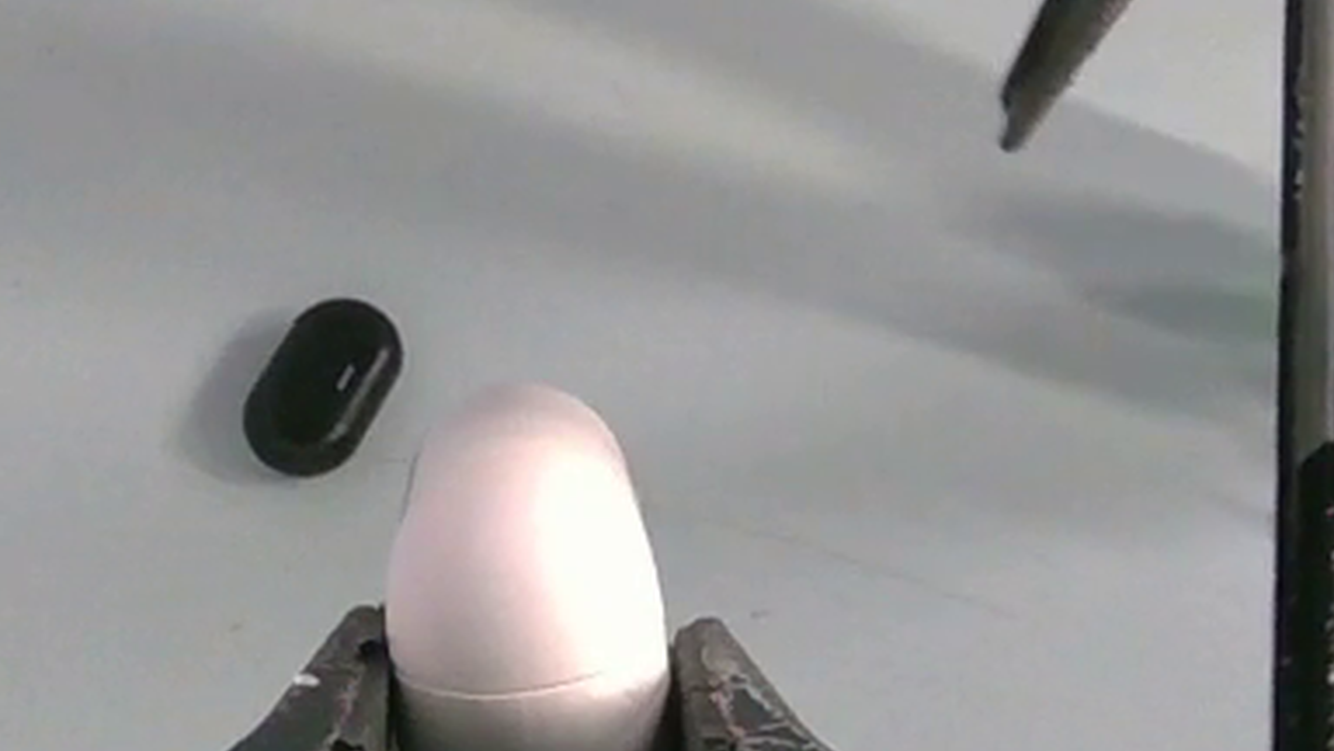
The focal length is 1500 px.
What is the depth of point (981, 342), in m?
0.57
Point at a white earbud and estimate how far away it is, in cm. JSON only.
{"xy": [519, 599], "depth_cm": 12.0}
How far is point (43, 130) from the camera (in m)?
0.54
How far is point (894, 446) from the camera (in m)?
0.54
